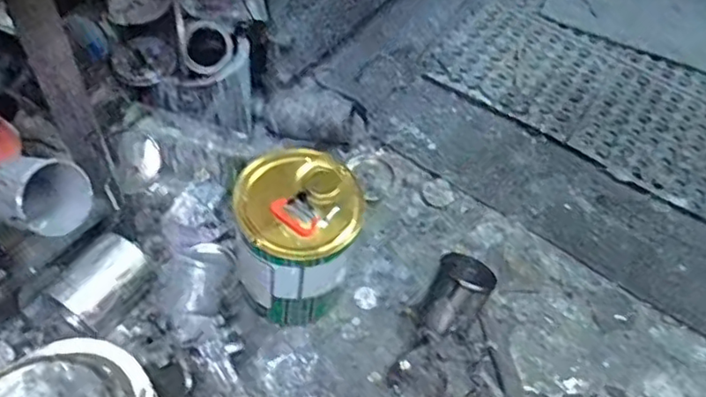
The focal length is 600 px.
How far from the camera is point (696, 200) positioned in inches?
40.68

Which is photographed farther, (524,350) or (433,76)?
(433,76)

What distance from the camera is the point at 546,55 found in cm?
121.5

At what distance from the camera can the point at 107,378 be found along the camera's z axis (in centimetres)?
60.2

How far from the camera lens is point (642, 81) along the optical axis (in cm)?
118.0

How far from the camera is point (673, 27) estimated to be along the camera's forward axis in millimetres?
1256

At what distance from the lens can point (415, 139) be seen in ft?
3.528

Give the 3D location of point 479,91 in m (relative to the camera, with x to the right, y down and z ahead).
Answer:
(0.240, -0.204, 1.149)

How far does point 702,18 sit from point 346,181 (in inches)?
38.73

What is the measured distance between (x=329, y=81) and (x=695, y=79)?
2.364ft

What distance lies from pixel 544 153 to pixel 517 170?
2.65 inches

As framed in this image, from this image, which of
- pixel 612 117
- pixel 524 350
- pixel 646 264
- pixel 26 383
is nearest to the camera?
pixel 26 383

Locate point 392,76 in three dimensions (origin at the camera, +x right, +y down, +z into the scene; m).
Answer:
(0.074, -0.230, 1.134)

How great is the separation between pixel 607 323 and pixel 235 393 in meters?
0.549

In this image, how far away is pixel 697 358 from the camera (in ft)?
2.864

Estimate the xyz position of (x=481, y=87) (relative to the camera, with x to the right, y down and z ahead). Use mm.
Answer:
(246, -212, 1154)

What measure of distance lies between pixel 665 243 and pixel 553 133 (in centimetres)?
26.4

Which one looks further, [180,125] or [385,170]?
[385,170]

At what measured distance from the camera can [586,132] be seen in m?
1.099

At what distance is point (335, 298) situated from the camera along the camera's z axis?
88.0 centimetres

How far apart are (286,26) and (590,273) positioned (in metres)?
0.619

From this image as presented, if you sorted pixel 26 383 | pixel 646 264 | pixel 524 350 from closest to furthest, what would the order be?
1. pixel 26 383
2. pixel 524 350
3. pixel 646 264

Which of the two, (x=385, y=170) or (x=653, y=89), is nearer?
(x=385, y=170)
